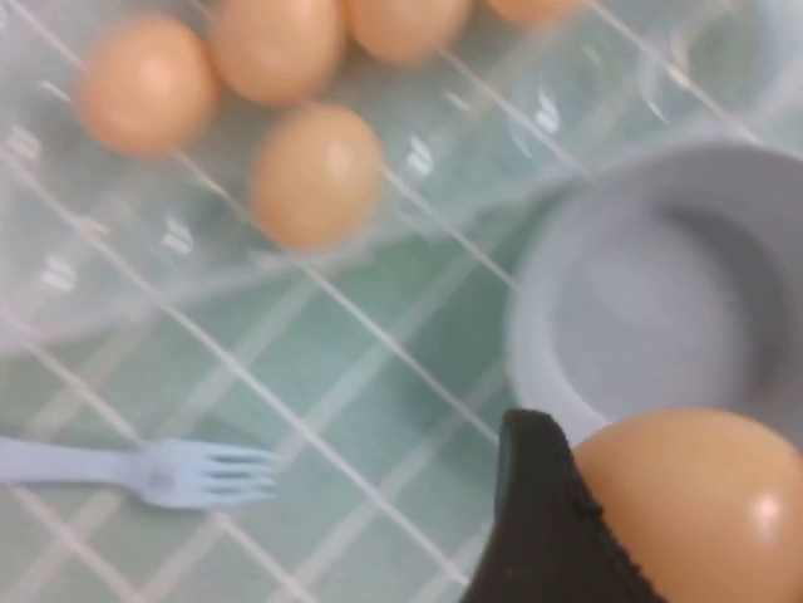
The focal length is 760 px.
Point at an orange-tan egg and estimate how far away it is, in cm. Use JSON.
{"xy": [316, 176], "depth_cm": 24.8}
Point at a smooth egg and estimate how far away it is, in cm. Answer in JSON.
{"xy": [403, 32], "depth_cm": 25.5}
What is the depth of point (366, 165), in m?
0.26
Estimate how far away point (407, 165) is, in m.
0.29
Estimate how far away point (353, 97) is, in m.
0.29
